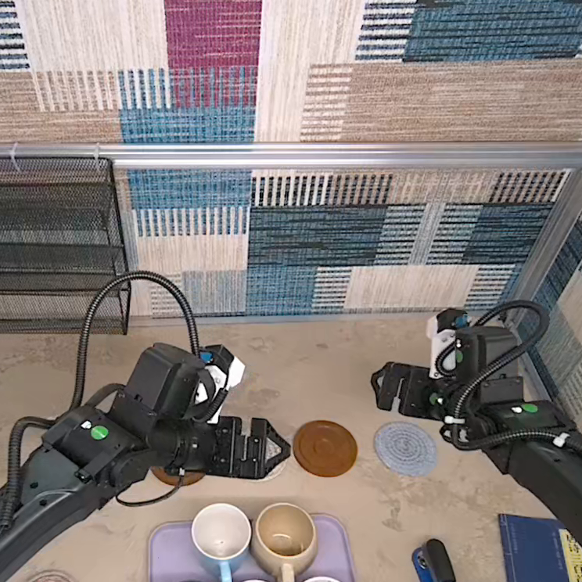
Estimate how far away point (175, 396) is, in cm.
57.6
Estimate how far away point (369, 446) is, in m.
1.043
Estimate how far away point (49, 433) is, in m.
0.527
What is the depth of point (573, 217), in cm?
105.5
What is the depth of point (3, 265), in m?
1.154
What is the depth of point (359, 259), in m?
1.167
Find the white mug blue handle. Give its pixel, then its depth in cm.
(219, 532), 88.8 cm
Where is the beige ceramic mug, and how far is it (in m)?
(284, 540), 0.914 m
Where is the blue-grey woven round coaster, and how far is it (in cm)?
(405, 447), 102.6 cm
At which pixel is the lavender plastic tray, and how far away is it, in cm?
(174, 556), 90.3 cm
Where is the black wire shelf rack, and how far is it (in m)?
(34, 249), 1.133 m
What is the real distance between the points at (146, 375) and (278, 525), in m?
0.454
